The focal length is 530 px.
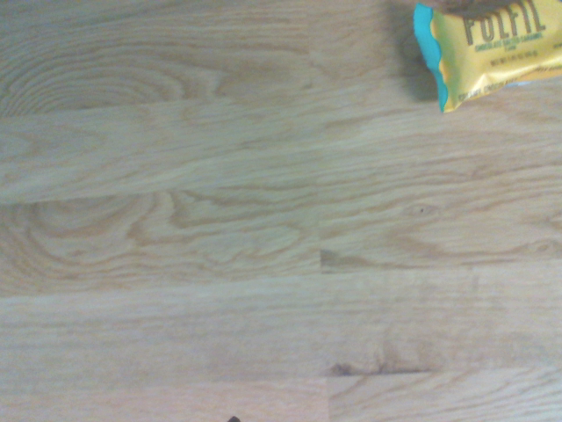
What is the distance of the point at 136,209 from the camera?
29.5 cm

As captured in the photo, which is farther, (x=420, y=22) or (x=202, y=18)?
(x=202, y=18)

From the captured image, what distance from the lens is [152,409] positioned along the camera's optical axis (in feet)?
0.907

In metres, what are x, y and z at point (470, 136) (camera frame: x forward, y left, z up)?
(0.281, -0.099, 0.037)

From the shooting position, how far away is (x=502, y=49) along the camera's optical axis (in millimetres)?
266

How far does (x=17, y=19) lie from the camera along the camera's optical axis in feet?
1.046

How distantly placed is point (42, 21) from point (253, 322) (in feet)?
0.705

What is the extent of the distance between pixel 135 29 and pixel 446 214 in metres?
0.204

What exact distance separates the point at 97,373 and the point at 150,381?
0.029 metres

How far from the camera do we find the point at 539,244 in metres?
0.268

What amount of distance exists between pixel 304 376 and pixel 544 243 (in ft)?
0.450

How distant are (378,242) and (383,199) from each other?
23 millimetres

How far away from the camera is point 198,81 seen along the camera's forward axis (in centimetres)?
30.3

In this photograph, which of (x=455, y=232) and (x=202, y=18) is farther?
(x=202, y=18)

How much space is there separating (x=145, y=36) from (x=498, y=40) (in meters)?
0.192

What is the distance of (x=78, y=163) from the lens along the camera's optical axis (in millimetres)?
302

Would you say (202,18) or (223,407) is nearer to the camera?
(223,407)

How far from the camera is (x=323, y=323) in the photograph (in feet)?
0.895

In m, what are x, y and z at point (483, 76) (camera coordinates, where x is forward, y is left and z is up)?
(0.265, -0.099, 0.065)

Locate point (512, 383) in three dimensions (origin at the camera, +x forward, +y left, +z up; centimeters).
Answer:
(25.8, -11.1, -8.5)

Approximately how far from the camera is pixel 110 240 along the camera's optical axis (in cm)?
29.4
